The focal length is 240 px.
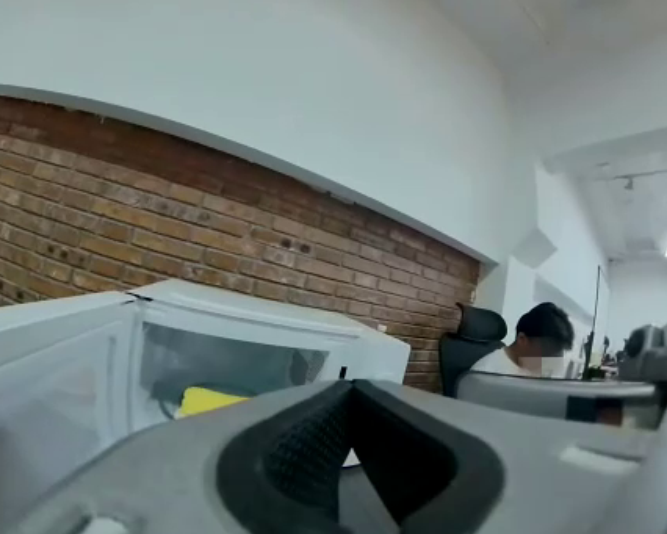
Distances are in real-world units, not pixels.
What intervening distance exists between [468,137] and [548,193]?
67.9 cm

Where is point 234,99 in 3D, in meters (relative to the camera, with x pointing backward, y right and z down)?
(-0.616, -0.312, -0.511)

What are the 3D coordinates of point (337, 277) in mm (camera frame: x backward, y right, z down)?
(-895, 14, 42)

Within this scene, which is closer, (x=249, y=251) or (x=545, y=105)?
(x=249, y=251)

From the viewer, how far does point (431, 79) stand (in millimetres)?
944

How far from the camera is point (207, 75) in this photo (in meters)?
0.58

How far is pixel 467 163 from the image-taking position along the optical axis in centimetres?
103.5

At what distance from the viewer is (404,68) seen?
2.872 feet

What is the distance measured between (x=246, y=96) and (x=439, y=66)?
106.0cm

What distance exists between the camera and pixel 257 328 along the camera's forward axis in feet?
1.06

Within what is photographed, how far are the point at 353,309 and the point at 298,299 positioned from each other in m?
0.23

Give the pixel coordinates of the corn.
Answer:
(210, 403)

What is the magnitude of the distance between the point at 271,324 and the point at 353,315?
0.63 metres

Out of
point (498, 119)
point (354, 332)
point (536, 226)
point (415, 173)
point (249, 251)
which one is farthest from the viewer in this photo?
point (498, 119)

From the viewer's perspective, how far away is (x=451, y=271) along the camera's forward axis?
116.7 cm

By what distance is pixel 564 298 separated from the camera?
134.2cm

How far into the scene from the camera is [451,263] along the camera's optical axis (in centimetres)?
116.6

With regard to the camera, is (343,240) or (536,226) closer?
(343,240)
